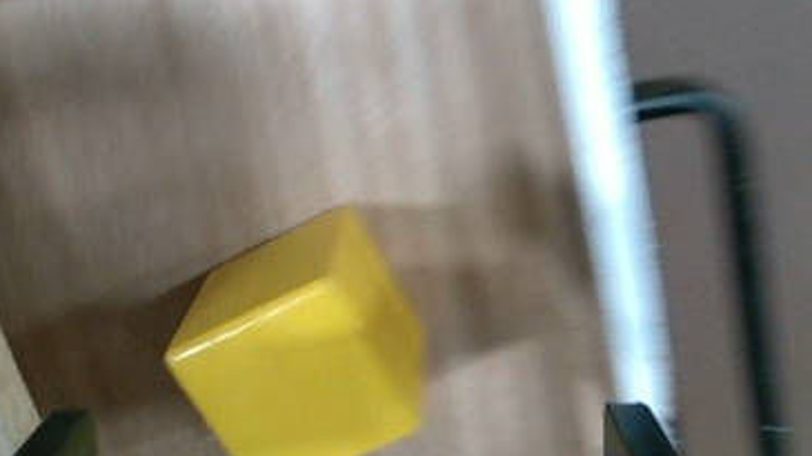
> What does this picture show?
It shows a yellow block on a wood-grained surface beside a pale edge and a dark handle-like bar, seen from close above.
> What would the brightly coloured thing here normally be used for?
It looks like a toy block, normally used for stacking and building.
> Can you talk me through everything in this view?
A glossy yellow block rests on a brown, wood-grained surface and casts soft shadows around it. To the right there is a pale, shiny edge, with a dark bent bar like a handle beyond it. The dark tips of the gripper show at the bottom, and much of the picture is blurry.
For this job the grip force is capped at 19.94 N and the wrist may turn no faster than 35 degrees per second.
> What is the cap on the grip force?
19.94 N
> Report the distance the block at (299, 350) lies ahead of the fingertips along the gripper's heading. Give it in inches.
1.8
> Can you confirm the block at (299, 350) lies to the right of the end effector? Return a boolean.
false
